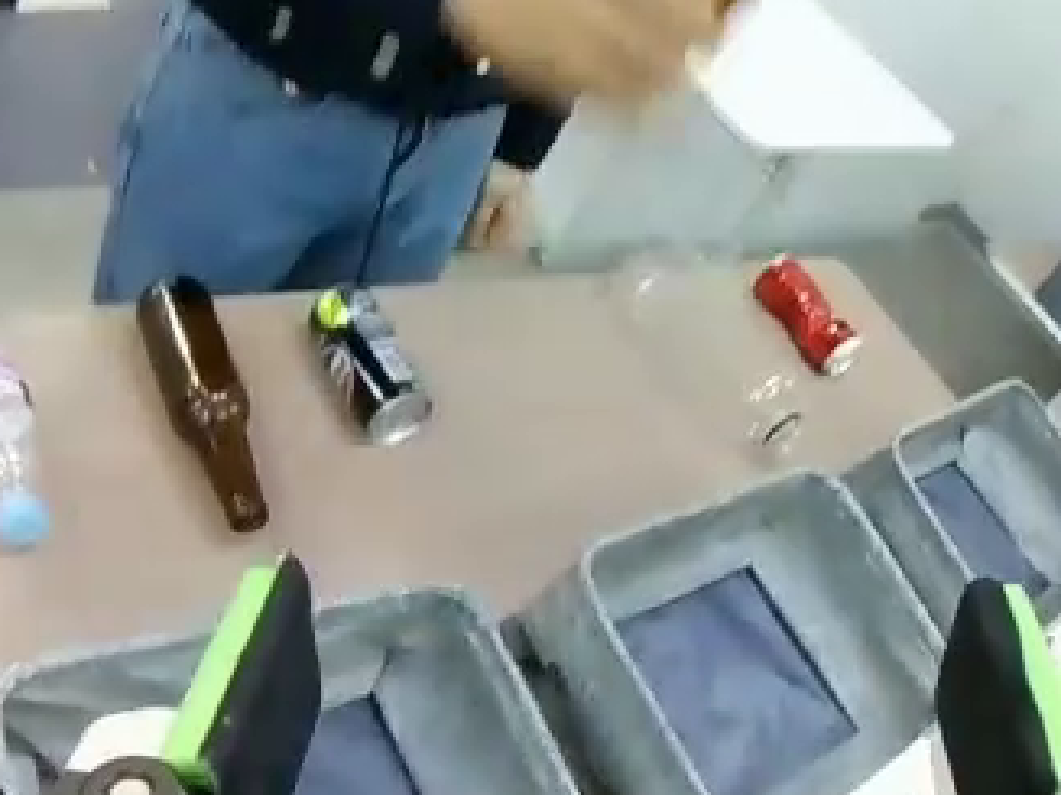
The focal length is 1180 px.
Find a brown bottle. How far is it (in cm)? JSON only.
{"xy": [176, 316], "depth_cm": 67.0}
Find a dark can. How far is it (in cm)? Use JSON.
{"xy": [378, 387], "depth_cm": 70.0}
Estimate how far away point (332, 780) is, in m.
0.567
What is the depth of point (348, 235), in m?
0.859
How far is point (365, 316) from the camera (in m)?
0.727
